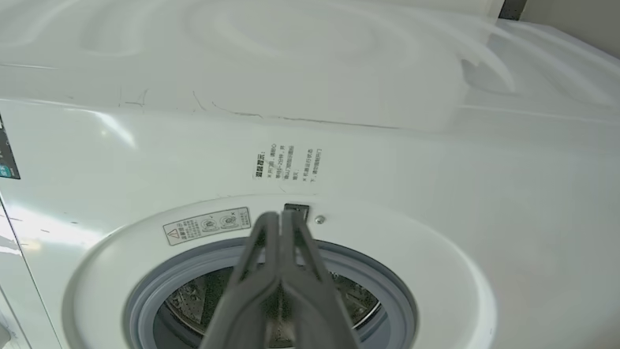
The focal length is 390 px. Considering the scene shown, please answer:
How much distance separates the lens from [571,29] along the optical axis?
28.82 inches

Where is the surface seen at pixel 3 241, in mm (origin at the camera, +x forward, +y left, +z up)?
(316, 271, -58)

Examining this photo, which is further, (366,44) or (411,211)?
(366,44)

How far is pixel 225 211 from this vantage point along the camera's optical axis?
0.338 m

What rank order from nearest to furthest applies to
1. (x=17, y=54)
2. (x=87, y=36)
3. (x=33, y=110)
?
1. (x=33, y=110)
2. (x=17, y=54)
3. (x=87, y=36)

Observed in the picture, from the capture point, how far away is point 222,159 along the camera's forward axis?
287 mm

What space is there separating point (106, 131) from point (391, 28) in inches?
17.83

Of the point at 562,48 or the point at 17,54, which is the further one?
the point at 562,48

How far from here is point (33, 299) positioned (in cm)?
36.2

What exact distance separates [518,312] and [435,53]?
12.29 inches

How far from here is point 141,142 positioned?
0.273 m

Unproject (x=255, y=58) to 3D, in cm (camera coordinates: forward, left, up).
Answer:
(37.4, 5.1, 10.9)

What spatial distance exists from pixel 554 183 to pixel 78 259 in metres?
0.412

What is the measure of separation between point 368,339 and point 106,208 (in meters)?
0.396

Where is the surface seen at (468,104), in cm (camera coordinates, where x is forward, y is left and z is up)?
(35.3, -13.7, 6.0)

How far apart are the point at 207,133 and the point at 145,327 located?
0.905 feet

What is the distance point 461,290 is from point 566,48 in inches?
18.26

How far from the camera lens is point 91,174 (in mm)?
284

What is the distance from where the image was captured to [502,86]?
0.414 m

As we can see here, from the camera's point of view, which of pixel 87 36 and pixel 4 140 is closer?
pixel 4 140

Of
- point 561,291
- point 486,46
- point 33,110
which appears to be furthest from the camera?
point 486,46

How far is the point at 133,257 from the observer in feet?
1.179

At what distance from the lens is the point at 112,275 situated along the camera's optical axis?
370 millimetres
